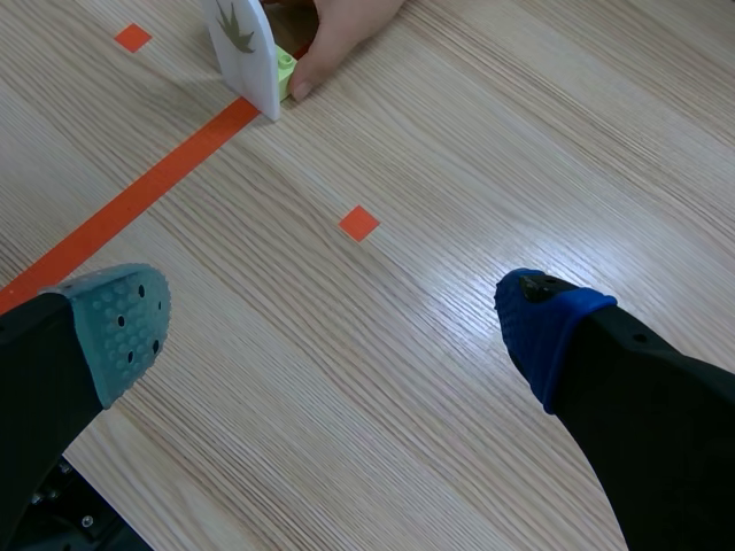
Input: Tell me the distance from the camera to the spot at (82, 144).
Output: 29.6cm
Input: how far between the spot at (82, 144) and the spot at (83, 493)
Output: 21.6cm
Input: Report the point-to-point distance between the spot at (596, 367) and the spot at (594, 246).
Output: 25.9cm
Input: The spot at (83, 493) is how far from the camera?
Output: 23.2cm
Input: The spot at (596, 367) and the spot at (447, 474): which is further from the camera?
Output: the spot at (447, 474)
